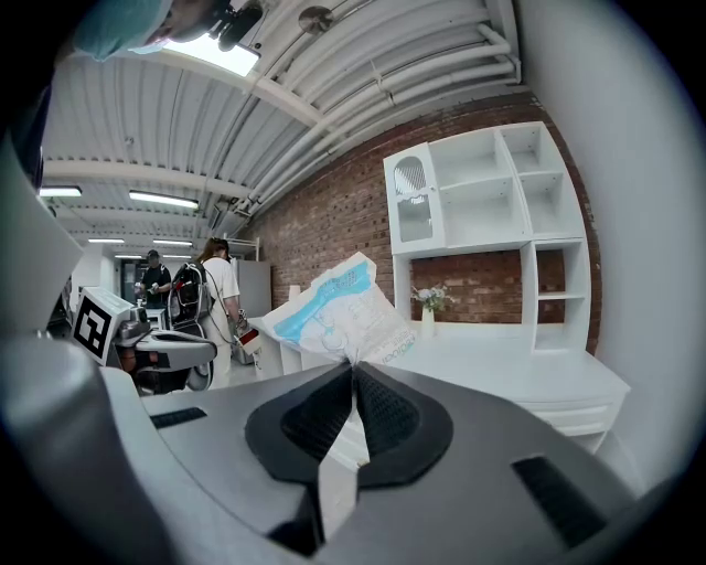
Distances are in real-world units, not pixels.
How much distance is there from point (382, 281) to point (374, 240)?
1.192ft

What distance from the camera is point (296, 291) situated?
73.22 inches

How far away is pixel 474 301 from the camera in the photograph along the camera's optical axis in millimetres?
932

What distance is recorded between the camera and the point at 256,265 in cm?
224.8

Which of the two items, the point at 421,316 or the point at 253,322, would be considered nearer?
the point at 421,316

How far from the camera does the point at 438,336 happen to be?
949mm

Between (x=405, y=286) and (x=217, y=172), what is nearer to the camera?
(x=405, y=286)

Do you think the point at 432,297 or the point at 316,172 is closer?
the point at 432,297

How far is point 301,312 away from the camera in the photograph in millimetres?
110

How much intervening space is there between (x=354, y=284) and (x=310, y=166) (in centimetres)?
213.0

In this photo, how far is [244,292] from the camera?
6.769 ft

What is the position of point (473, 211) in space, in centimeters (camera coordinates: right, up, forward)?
(73.3, 43.1, 86.3)

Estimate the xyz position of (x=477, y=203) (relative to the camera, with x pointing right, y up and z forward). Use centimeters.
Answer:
(75.4, 47.9, 84.5)

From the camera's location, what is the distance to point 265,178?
72.40 inches

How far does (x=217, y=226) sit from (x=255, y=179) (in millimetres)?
1865

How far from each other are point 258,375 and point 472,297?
2.313 metres

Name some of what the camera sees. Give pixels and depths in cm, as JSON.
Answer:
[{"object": "crumpled packet", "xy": [342, 315], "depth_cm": 11.1}]

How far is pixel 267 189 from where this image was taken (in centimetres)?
212.2
